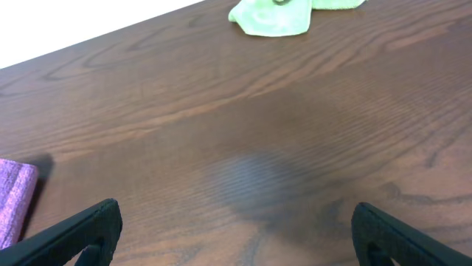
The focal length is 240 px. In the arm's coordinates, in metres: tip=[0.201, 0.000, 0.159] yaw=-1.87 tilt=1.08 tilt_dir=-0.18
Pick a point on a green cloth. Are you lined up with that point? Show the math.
Green cloth: at (266, 18)
Where the gripper would land if it went straight down: below the image
Offset right in the image ≈ 0.027 m
Offset up in the image ≈ 0.405 m
Image right, in the arm's axes = (cos(yaw), sin(yaw)) = (cos(-1.87), sin(-1.87)) = (-0.295, -0.956)
Image up, in the arm's axes = (-sin(yaw), cos(yaw)) = (0.956, -0.295)
Move = offset right × image right + offset up × image up = 0.027 × (-0.295, -0.956) + 0.405 × (0.956, -0.295) = (0.379, -0.145) m
Goal = tip + move = (0.201, 0.000) + (0.379, -0.145) = (0.580, -0.145) m
Distance to move = √(0.379² + (-0.145)²) = 0.406 m
Lined up (within 0.02 m)? 0.406 ≥ 0.02, so no
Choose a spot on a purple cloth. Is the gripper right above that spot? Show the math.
Purple cloth: at (18, 174)
Where the gripper would land if it went straight down: below the image
Offset right in the image ≈ -0.325 m
Offset up in the image ≈ 0.113 m
Image right, in the arm's axes = (cos(yaw), sin(yaw)) = (cos(-1.87), sin(-1.87)) = (-0.295, -0.956)
Image up, in the arm's axes = (-sin(yaw), cos(yaw)) = (0.956, -0.295)
Move = offset right × image right + offset up × image up = -0.325 × (-0.295, -0.956) + 0.113 × (0.956, -0.295) = (0.204, 0.277) m
Goal = tip + move = (0.201, 0.000) + (0.204, 0.277) = (0.405, 0.277) m
Distance to move = √(0.204² + 0.277²) = 0.344 m
Lined up (within 0.02 m)? 0.344 ≥ 0.02, so no
